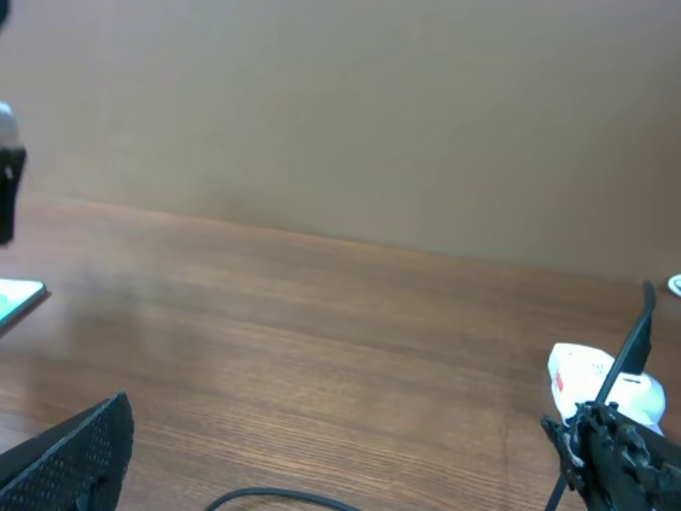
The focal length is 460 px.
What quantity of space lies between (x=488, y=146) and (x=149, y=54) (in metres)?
0.457

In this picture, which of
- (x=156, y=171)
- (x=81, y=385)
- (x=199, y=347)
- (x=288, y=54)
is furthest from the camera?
(x=156, y=171)

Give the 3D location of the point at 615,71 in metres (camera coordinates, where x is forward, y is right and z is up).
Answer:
(0.511, 0.314, 0.210)

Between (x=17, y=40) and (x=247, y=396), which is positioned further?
(x=17, y=40)

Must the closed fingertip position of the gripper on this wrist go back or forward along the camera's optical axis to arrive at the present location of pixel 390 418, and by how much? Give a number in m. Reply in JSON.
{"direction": "forward", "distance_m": 0.253}

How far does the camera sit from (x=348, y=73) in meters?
0.568

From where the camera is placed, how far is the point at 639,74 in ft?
1.665

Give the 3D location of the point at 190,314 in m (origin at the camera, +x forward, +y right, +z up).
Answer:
(0.454, -0.145, -0.057)

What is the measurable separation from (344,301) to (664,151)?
42.4 centimetres

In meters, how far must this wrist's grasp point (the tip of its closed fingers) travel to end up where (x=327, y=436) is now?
0.252

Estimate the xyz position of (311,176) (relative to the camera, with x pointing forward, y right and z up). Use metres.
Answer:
(0.635, -0.039, 0.108)

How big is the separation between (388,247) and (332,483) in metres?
0.388

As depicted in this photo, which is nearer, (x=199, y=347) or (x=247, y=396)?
(x=247, y=396)

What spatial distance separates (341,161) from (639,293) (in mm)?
423

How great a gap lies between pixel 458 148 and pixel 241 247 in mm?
306

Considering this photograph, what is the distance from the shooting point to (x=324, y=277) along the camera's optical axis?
0.545m

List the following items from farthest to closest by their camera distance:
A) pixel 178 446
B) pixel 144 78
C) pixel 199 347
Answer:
pixel 144 78 > pixel 199 347 > pixel 178 446

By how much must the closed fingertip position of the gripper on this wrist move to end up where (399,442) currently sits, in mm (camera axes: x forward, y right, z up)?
(232, 40, -99)

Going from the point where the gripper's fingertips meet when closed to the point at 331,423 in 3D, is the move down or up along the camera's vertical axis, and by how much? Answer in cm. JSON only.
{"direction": "down", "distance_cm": 8.9}

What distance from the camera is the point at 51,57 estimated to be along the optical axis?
635 millimetres

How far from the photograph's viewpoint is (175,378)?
1.213 feet

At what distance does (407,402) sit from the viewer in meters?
0.364

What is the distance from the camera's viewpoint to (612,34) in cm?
49.7

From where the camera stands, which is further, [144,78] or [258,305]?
[144,78]

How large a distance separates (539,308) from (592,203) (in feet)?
0.555

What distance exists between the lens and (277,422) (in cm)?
33.6

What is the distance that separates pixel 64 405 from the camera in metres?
0.336
